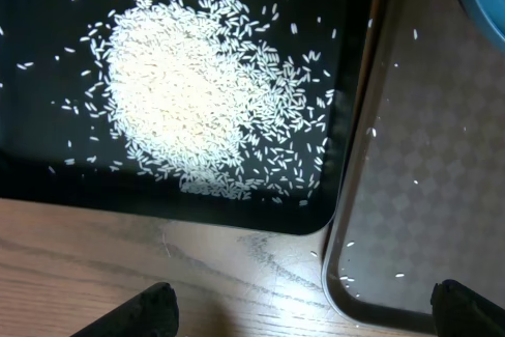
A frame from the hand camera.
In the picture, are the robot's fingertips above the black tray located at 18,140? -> No.
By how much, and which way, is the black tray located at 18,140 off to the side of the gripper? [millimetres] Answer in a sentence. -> I'd say 214 mm to the left.
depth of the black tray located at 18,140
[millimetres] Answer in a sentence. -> The camera is 251 mm from the black tray located at 18,140.
